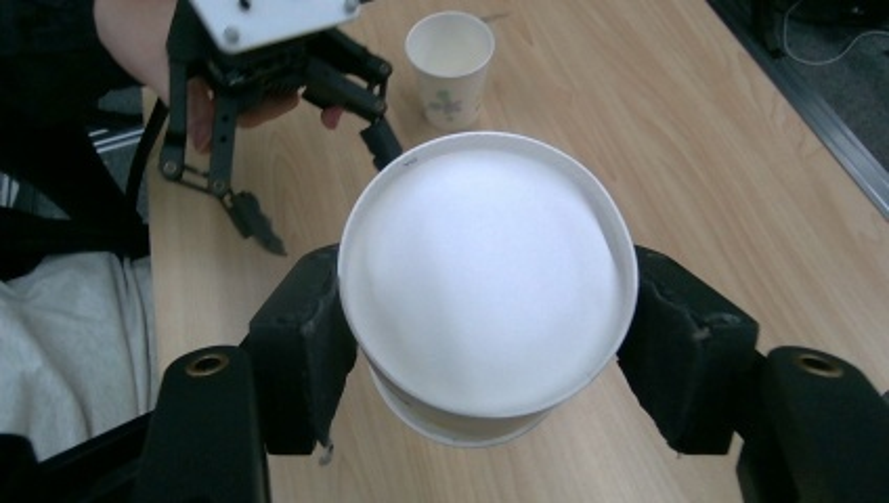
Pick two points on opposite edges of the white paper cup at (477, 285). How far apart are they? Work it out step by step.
Actual size: about 5.3 cm
Opposite edges: (358, 340), (622, 221)
Size in pixels = sqrt((622 - 358)^2 + (340 - 221)^2) = 290 px
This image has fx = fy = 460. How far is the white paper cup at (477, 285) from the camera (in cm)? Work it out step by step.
Distance = focal length * actual size / size in pixels = 460 * 5.3 / 290 = 8.4 cm
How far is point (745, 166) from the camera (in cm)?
40.1
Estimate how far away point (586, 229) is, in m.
0.09
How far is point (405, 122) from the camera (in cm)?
43.8
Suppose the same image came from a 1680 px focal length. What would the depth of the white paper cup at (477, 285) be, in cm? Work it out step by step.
Distance = focal length * actual size / size in pixels = 1680 * 5.3 / 290 = 30.7 cm
